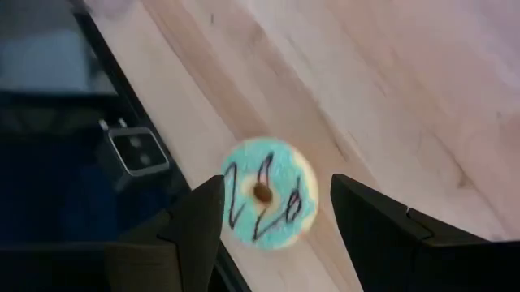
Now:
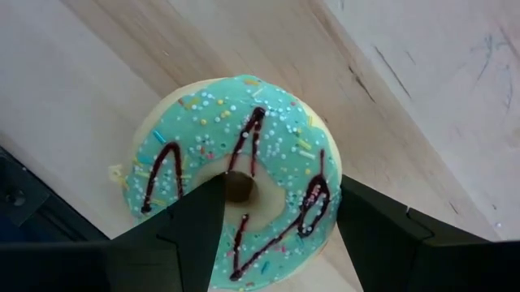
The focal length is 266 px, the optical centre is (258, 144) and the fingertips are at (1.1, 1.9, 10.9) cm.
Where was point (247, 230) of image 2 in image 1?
[264, 216]
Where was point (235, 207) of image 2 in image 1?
[261, 202]
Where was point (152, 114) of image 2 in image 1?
[231, 150]
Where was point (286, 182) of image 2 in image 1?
[281, 190]
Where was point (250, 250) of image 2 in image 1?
[263, 225]
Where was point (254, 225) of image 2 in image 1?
[267, 213]
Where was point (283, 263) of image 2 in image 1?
[278, 236]
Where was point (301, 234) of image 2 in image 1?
[287, 221]
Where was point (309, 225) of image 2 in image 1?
[291, 217]
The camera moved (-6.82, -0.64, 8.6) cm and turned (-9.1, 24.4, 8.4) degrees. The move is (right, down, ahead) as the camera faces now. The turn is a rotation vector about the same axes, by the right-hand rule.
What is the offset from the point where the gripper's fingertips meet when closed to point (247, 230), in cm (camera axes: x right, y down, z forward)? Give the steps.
Same point in image 1: (264, 216)
Lens distortion: small
Without the rotation = (264, 216) rotated by (9.1, -24.4, -8.4) degrees = (155, 182)
Shift in x = 155 - 247 = -92 px
Pixels from centre = 155 - 258 = -103 px
Depth = (focal length × move right - pixels from centre × move ahead) / shift = (266 × (-6.82) - (-103) × 8.6) / (-92) = (-1814.12 - (-885.8)) / (-92) = -928.32 / (-92) = 10.1 cm
Right of the camera = (x - centre x) × depth / focal length = (247 - 258) × 10.1 / 266 = -0.4 cm
Down from the camera = (y - centre y) × depth / focal length = (230 - 144) × 10.1 / 266 = 3.3 cm
Offset = (right, down, depth) - fingertips = (-0.4, 3.3, 10.1) - (1.1, 1.9, 10.9) = (-1.5, 1.4, -0.8) cm
Between the fingers? yes
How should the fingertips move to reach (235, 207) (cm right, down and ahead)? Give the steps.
Same point in image 1: (261, 202)
Lens distortion: small
Without the rotation = (261, 202) rotated by (9.1, -24.4, -8.4) degrees = (149, 169)
Shift in x = 149 - 235 = -86 px
Pixels from centre = 149 - 258 = -109 px
Depth = (focal length × move right - pixels from centre × move ahead) / shift = (266 × (-6.82) - (-109) × 8.6) / (-86) = (-1814.12 - (-937.4)) / (-86) = -876.72 / (-86) = 10.2 cm
Right of the camera = (x - centre x) × depth / focal length = (235 - 258) × 10.2 / 266 = -0.9 cm
Down from the camera = (y - centre y) × depth / focal length = (207 - 144) × 10.2 / 266 = 2.4 cm
Offset = (right, down, depth) - fingertips = (-0.9, 2.4, 10.2) - (1.1, 1.9, 10.9) = (-2.0, 0.5, -0.7) cm
Between the fingers? yes
